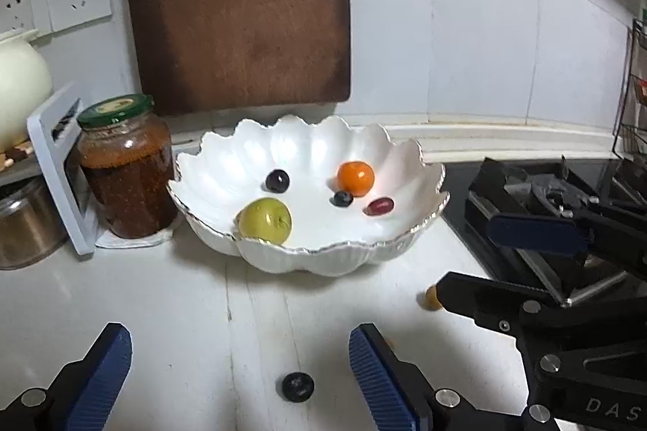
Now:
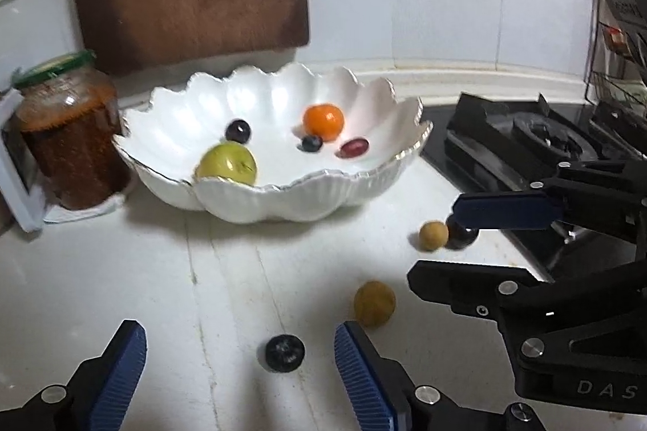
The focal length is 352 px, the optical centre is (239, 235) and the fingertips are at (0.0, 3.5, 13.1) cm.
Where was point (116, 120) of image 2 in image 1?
[169, 162]
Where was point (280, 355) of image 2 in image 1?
[294, 388]
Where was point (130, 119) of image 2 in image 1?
[181, 162]
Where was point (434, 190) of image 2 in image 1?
[448, 250]
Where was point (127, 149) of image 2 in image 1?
[179, 194]
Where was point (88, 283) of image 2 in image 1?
[134, 308]
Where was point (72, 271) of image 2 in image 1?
[119, 295]
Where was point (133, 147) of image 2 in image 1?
[184, 192]
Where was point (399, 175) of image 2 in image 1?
[416, 238]
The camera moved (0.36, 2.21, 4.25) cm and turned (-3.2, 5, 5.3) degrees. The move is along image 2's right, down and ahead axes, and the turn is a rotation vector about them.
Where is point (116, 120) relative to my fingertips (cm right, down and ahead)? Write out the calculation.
In image 1: (169, 162)
Lens distortion: too large to triangulate
Depth ≈ 30.5 cm
Right of the camera ≈ -11.7 cm
Down from the camera ≈ -10.9 cm
Offset = (right, down, depth) - fingertips = (-11.7, -10.9, 30.5) - (0.0, 3.5, 13.1) = (-11.7, -14.4, 17.4) cm
Is that point where the fingertips would close? no
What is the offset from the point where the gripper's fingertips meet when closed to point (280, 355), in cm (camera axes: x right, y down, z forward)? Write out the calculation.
In image 1: (294, 388)
Lens distortion: small
Corrected for the turn = (294, 388) rotated by (3.2, -5, -5.3) degrees = (275, 360)
Shift in x = 275 - 280 = -5 px, too small to triangulate
Depth ≈ 18.0 cm
Right of the camera ≈ 2.2 cm
Down from the camera ≈ 6.4 cm
Offset = (right, down, depth) - fingertips = (2.2, 6.4, 18.0) - (0.0, 3.5, 13.1) = (2.2, 2.9, 4.9) cm
Is that point where the fingertips would close? no
